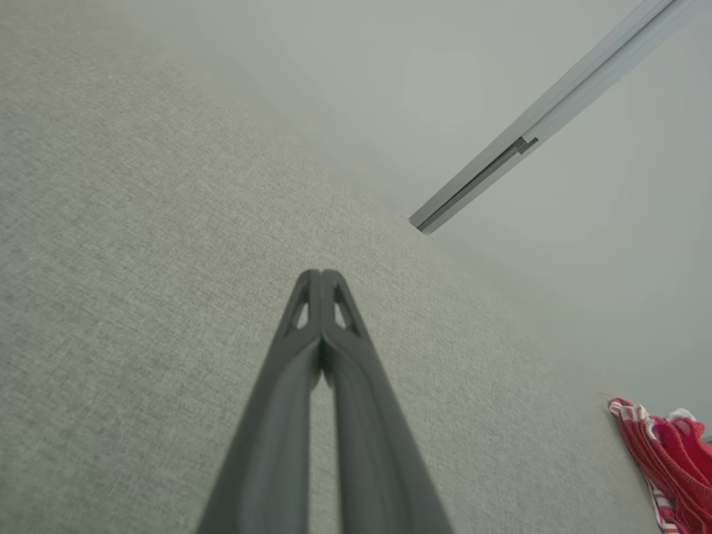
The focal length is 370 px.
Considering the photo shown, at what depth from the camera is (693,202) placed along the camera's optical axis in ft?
2.22

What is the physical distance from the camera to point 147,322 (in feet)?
0.55

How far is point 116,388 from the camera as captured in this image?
145 mm

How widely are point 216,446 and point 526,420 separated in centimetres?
26.8

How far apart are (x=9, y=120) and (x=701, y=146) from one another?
0.90m

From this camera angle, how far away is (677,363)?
90.0 centimetres

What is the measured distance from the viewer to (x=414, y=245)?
41.1 cm

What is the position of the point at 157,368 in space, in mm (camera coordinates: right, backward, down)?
(-90, -159, 46)

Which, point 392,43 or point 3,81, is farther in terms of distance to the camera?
point 392,43

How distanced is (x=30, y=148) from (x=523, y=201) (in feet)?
2.43

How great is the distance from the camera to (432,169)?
69.8 cm

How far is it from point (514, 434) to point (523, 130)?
53.4 cm

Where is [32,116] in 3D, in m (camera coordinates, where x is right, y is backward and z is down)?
(-0.192, -0.193, -0.089)

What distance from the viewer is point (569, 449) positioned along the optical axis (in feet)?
1.10

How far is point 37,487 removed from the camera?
4.51 inches

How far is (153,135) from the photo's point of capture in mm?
247

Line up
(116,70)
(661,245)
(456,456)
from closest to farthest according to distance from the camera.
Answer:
(456,456) → (116,70) → (661,245)

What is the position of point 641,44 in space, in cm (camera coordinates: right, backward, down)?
(42.8, -54.2, -33.3)

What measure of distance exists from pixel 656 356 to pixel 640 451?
622 millimetres

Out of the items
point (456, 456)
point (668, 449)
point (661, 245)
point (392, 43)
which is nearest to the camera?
point (456, 456)

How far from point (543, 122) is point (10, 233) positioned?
717mm

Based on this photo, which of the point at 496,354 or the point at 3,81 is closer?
the point at 3,81
